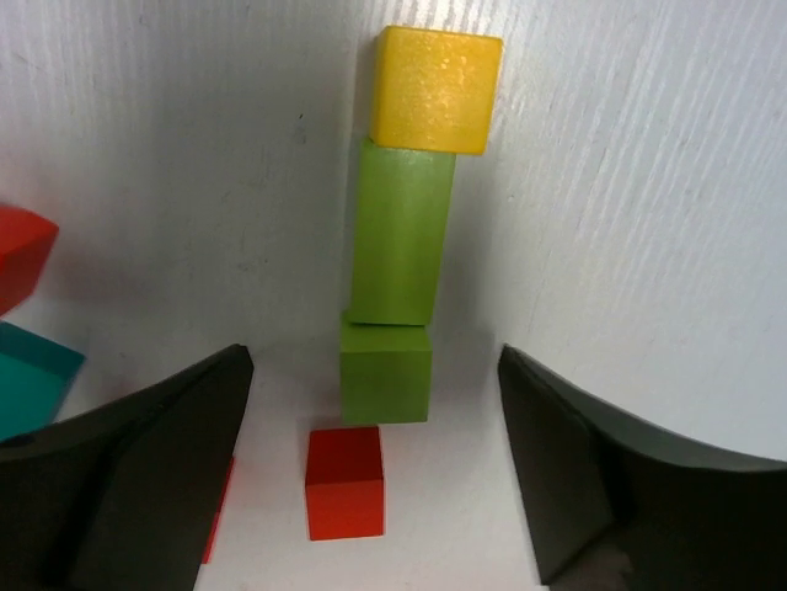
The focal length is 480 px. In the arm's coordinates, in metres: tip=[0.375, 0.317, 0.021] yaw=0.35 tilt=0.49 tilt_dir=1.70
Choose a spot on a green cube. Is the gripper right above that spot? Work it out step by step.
Green cube: at (387, 371)
Where the gripper would land: (373, 356)
Offset right in the picture ≈ 0.003 m
Offset up in the picture ≈ 0.005 m (measured in the arm's xy plane; from this camera angle, the point appears below the landing spot)
Picture right, in the arm's axes = (cos(yaw), sin(yaw)) = (cos(0.35), sin(0.35)) = (0.939, 0.343)
Picture up, in the arm's axes = (-sin(yaw), cos(yaw)) = (-0.343, 0.939)
Move = offset right * picture right + offset up * picture up = 0.003 * (0.939, 0.343) + 0.005 * (-0.343, 0.939) = (0.001, 0.006) m
New position = tip + move = (0.375, 0.317) + (0.001, 0.006) = (0.376, 0.323) m
Distance to move = sqrt(0.001^2 + 0.006^2) = 0.006 m
Lined up (within 0.02 m)? 0.006 < 0.02, so yes
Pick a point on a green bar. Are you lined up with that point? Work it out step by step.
Green bar: at (400, 229)
Where the gripper would land: (373, 356)
Offset right in the picture ≈ 0.007 m
Offset up in the picture ≈ 0.042 m
Picture right, in the arm's axes = (cos(yaw), sin(yaw)) = (cos(0.35), sin(0.35)) = (0.939, 0.343)
Picture up, in the arm's axes = (-sin(yaw), cos(yaw)) = (-0.343, 0.939)
Move = offset right * picture right + offset up * picture up = 0.007 * (0.939, 0.343) + 0.042 * (-0.343, 0.939) = (-0.008, 0.042) m
New position = tip + move = (0.375, 0.317) + (-0.008, 0.042) = (0.367, 0.359) m
Distance to move = sqrt((-0.008)^2 + 0.042^2) = 0.043 m
Lined up (within 0.02 m)? 0.043 >= 0.02, so no
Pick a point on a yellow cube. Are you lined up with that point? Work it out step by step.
Yellow cube: at (437, 90)
Where the gripper would land: (373, 356)
Offset right in the picture ≈ 0.013 m
Offset up in the picture ≈ 0.075 m
Picture right, in the arm's axes = (cos(yaw), sin(yaw)) = (cos(0.35), sin(0.35)) = (0.939, 0.343)
Picture up, in the arm's axes = (-sin(yaw), cos(yaw)) = (-0.343, 0.939)
Move = offset right * picture right + offset up * picture up = 0.013 * (0.939, 0.343) + 0.075 * (-0.343, 0.939) = (-0.014, 0.075) m
New position = tip + move = (0.375, 0.317) + (-0.014, 0.075) = (0.361, 0.392) m
Distance to move = sqrt((-0.014)^2 + 0.075^2) = 0.076 m
Lined up (within 0.02 m)? 0.076 >= 0.02, so no
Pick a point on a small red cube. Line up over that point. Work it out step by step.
Small red cube: at (342, 482)
Where the gripper would land: (373, 356)
Offset right in the picture ≈ -0.011 m
Offset up in the picture ≈ -0.034 m
Picture right, in the arm's axes = (cos(yaw), sin(yaw)) = (cos(0.35), sin(0.35)) = (0.939, 0.343)
Picture up, in the arm's axes = (-sin(yaw), cos(yaw)) = (-0.343, 0.939)
Move = offset right * picture right + offset up * picture up = -0.011 * (0.939, 0.343) + (-0.034) * (-0.343, 0.939) = (0.001, -0.036) m
New position = tip + move = (0.375, 0.317) + (0.001, -0.036) = (0.376, 0.281) m
Distance to move = sqrt(0.001^2 + (-0.036)^2) = 0.036 m
Lined up to begin with (within 0.02 m)? 0.036 >= 0.02, so no
